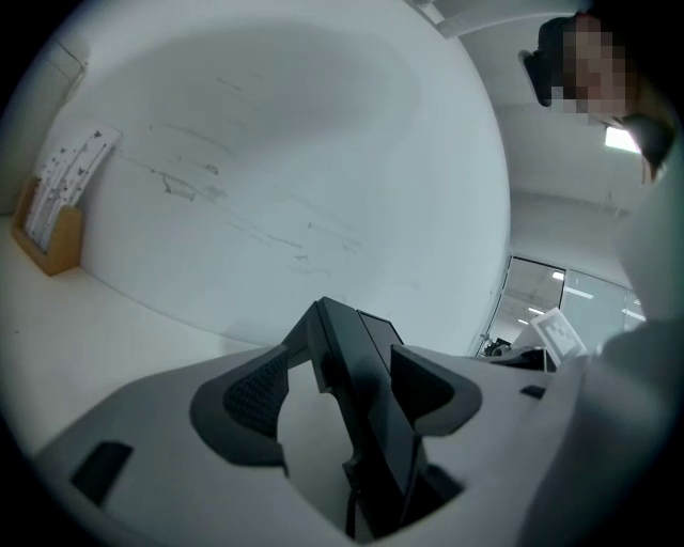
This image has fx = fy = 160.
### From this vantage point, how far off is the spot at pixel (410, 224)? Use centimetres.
28.1 centimetres.

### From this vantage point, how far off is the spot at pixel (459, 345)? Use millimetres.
885 millimetres.

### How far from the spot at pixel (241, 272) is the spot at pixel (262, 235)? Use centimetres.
4.6 centimetres.

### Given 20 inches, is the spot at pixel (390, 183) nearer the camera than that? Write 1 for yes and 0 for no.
1

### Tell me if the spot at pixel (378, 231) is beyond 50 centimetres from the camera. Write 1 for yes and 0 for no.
0

